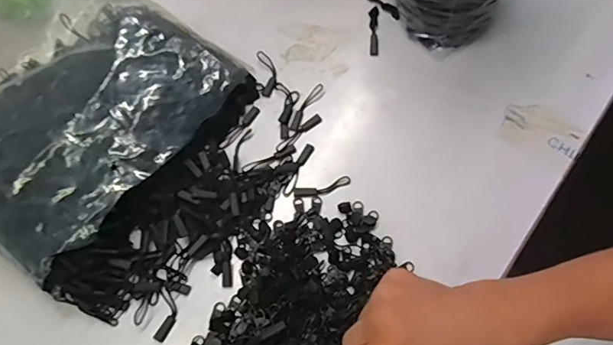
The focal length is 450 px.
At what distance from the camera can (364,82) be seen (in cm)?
50.8

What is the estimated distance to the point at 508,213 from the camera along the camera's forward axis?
17.92 inches

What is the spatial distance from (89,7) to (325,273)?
1.312 ft

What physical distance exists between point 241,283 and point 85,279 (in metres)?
0.138

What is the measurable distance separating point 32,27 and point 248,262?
0.357m

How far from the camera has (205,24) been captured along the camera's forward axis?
0.554 metres

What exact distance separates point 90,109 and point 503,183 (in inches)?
16.09

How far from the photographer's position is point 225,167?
0.468 meters

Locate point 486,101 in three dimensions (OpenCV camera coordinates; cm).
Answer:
(20.2, -7.8, 49.3)

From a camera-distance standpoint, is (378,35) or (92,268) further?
(378,35)

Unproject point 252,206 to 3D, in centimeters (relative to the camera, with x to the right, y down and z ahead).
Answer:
(-5.2, 3.4, 45.1)

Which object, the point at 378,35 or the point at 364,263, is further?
the point at 378,35

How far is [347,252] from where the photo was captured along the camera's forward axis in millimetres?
436

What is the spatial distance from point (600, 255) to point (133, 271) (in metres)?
0.403

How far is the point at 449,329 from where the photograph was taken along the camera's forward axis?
0.877 ft

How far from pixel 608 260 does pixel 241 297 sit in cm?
31.1

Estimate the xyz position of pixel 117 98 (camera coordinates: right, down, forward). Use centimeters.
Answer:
(-16.8, -6.5, 42.5)

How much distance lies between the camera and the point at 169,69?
441 mm

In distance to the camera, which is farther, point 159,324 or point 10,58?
point 10,58

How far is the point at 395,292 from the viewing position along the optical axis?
284 millimetres

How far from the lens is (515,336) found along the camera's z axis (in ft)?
0.889
